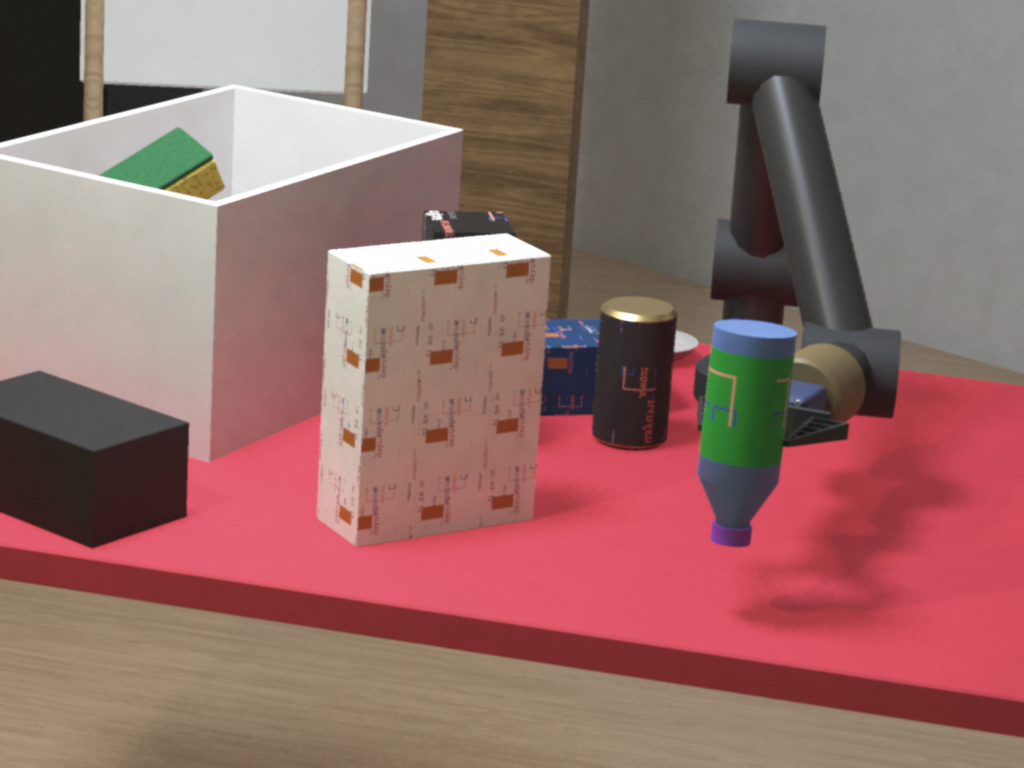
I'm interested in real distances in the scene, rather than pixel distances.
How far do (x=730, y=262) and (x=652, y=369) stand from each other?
15.7 cm

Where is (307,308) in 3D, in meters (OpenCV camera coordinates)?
(-0.176, -0.065, 2.409)

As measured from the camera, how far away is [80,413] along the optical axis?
2184mm

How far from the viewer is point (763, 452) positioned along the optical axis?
2025mm

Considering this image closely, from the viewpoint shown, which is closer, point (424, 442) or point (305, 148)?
point (424, 442)

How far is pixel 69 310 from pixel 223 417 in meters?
0.165

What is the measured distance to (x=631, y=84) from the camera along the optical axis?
5.404m

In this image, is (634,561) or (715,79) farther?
(715,79)

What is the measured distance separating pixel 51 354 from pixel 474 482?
1.376 feet

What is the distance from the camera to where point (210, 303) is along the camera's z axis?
2288 millimetres

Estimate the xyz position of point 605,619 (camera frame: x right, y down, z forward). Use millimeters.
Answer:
(69, 173, 2061)

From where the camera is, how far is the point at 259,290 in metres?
2.339

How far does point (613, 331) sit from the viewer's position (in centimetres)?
239.4

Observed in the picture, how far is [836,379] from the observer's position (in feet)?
7.134

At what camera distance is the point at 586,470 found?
236.8 cm

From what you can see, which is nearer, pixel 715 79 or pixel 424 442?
pixel 424 442

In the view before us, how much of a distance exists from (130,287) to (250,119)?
403 millimetres
